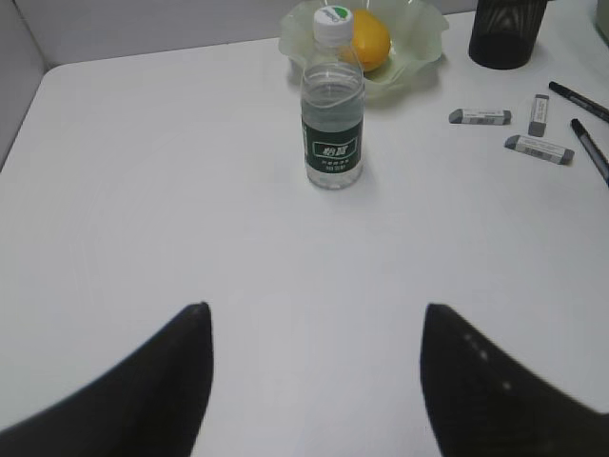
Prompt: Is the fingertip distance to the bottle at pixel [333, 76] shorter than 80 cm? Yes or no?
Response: yes

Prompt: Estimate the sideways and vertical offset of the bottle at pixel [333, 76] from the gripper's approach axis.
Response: 2.0 cm to the right; 4.0 cm up

